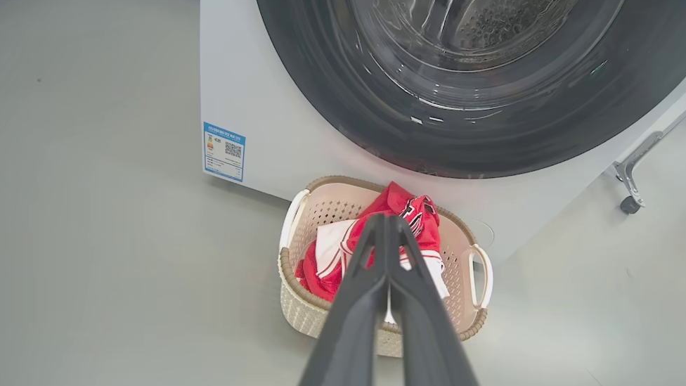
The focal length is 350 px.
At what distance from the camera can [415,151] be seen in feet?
1.45

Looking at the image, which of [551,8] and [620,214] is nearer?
[551,8]

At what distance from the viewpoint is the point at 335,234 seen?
52.5 centimetres

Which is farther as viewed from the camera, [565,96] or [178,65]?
[178,65]

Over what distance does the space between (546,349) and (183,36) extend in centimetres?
108.4

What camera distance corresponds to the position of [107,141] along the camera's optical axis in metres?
0.64

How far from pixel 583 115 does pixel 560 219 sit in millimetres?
625

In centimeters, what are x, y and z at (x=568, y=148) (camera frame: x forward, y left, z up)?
(38.2, -26.8, 5.2)

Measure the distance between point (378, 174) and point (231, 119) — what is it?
0.23 metres

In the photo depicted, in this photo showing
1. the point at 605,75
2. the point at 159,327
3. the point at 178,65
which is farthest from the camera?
the point at 178,65

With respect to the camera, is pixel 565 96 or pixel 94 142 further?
pixel 94 142

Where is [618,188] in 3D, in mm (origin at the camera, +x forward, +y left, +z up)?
(1090, -951, 9)

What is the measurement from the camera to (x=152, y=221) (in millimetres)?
563

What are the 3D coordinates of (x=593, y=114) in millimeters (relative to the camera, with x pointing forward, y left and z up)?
(351, -280, 86)

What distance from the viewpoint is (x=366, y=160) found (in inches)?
20.54

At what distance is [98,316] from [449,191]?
0.49m

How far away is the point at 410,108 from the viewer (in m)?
0.42

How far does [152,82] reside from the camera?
2.520ft

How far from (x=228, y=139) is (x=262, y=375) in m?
0.33

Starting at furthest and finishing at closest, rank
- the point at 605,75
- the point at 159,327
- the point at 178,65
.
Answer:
1. the point at 178,65
2. the point at 159,327
3. the point at 605,75

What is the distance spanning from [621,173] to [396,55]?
1.07 metres

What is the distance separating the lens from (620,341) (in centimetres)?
65.5

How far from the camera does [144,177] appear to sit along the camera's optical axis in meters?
0.61
